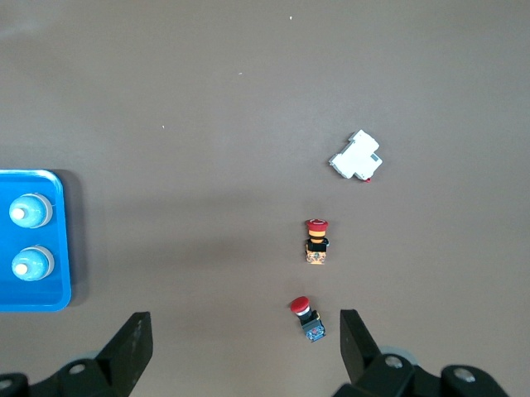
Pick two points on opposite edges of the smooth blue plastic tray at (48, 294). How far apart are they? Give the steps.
Physical size ≈ 26.5 cm
Opposite edges: (35, 169), (35, 311)
Size in the image = 311 − 169 = 142 px
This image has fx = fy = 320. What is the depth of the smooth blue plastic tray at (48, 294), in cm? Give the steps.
Distance = focal length × physical size ÷ size in the image = 320 × 26.5 ÷ 142 = 59.7 cm
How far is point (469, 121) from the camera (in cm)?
57.0
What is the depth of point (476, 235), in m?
0.596
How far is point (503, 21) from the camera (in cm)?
54.9
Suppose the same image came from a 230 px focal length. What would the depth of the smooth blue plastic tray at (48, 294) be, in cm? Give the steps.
Distance = focal length × physical size ÷ size in the image = 230 × 26.5 ÷ 142 = 42.9 cm
